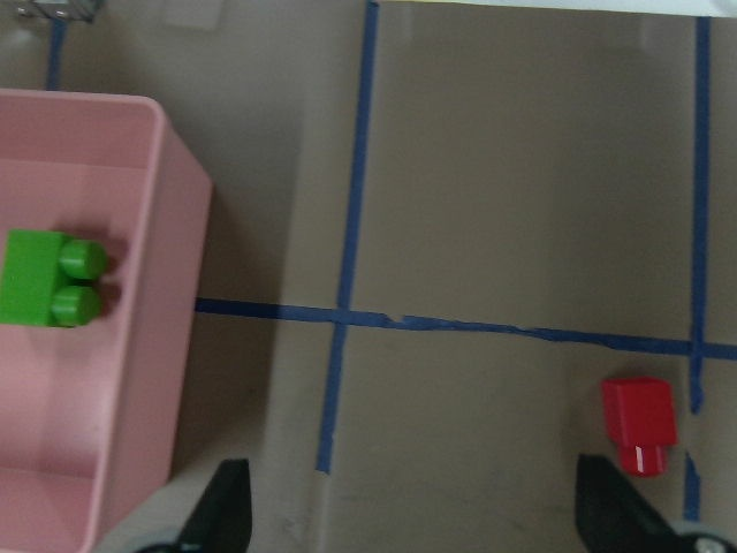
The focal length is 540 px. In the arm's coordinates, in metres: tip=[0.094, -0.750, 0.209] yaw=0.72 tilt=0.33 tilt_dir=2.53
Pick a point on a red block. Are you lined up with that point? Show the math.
Red block: pixel (638, 403)
Going straight down, the gripper lands at: (415, 423)
Gap right in the image ≈ 0.134 m
Gap up in the image ≈ 0.012 m
Image right, in the arm's axes = (cos(yaw), sin(yaw)) = (cos(0.72), sin(0.72)) = (0.752, 0.659)
Image up, in the arm's axes = (-sin(yaw), cos(yaw)) = (-0.659, 0.752)
Move = gap right * image right + gap up * image up = 0.134 * (0.752, 0.659) + 0.012 * (-0.659, 0.752) = (0.093, 0.097) m
Goal = tip + move = (0.094, -0.750) + (0.093, 0.097) = (0.187, -0.653) m
Length of the move = sqrt(0.093^2 + 0.097^2) = 0.134 m
Lined up (within 0.02 m)? 0.134 >= 0.02, so no
